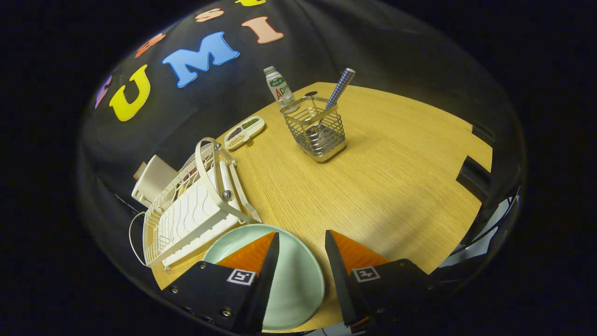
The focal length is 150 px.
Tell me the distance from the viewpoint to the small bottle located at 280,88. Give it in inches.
15.3 inches
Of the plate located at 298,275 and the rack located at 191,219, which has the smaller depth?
The plate
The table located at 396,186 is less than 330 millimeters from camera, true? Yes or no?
Yes
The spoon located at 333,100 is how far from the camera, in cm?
18.7 centimeters
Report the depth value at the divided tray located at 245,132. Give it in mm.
473 millimeters
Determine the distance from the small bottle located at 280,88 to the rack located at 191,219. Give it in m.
0.481 meters
